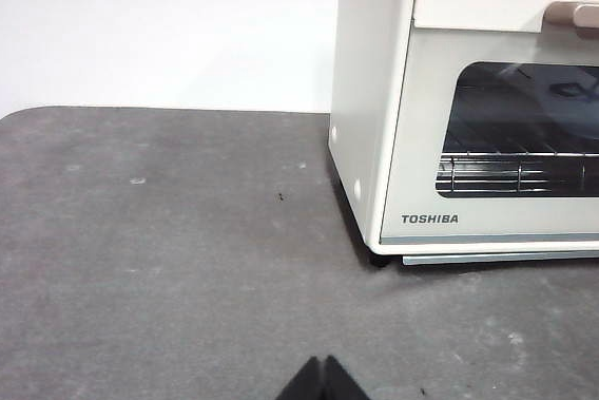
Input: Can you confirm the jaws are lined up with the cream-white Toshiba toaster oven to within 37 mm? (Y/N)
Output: N
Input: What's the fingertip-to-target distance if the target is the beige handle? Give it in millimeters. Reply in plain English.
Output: From the fingertips, the distance to the beige handle comes to 236 mm.
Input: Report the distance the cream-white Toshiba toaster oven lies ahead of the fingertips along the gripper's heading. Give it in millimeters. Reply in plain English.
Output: Ignoring sideways offset, the cream-white Toshiba toaster oven is ahead of the fingertips along the gripper's axis by 212 mm.
